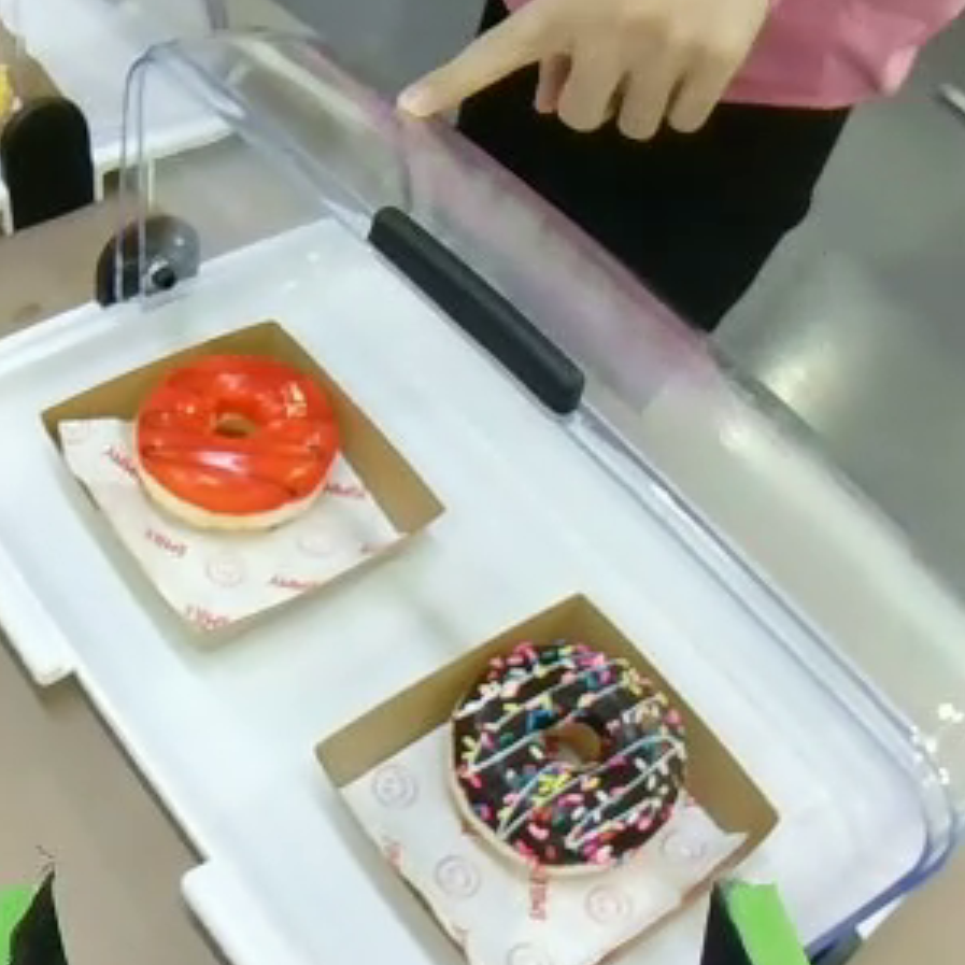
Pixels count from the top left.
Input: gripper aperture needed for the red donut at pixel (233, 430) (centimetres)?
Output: approximately 9.0 centimetres
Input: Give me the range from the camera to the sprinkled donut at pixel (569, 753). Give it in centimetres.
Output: approximately 45.0 centimetres
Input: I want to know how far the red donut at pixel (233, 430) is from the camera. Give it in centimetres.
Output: approximately 52.9 centimetres
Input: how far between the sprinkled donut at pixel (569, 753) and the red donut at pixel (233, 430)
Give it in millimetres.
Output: approximately 211 millimetres
